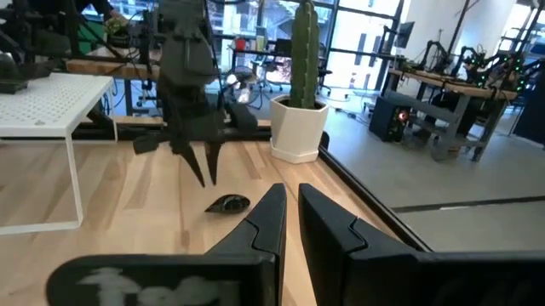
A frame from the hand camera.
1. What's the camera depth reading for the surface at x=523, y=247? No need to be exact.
Around 1.9 m
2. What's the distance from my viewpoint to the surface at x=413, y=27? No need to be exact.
Around 4.1 m
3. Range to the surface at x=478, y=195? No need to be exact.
Around 2.5 m
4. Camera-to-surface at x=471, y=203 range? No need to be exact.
Around 2.4 m
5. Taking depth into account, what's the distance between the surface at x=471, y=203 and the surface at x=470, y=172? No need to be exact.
Around 0.8 m
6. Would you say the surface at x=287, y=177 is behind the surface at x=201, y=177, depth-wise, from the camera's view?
Yes
